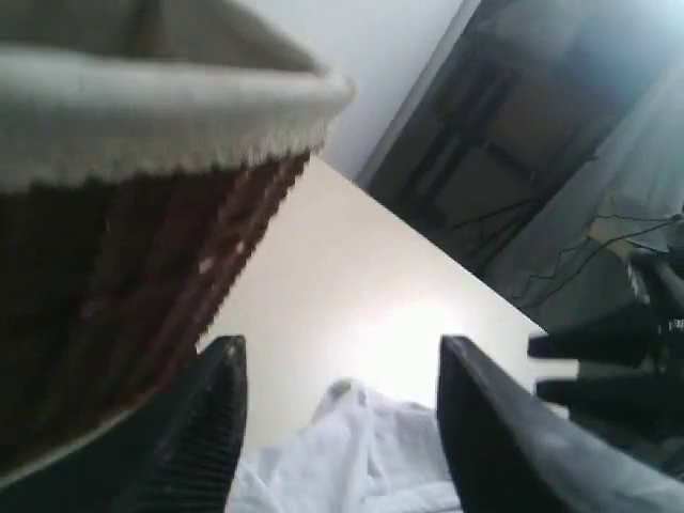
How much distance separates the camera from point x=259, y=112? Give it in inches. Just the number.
12.0
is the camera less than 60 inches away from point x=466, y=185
no
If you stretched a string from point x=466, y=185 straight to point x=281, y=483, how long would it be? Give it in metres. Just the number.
2.439
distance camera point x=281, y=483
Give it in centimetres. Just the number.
49.6
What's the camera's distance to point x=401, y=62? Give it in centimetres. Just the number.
124.9
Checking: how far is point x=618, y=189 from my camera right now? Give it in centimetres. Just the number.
215.3
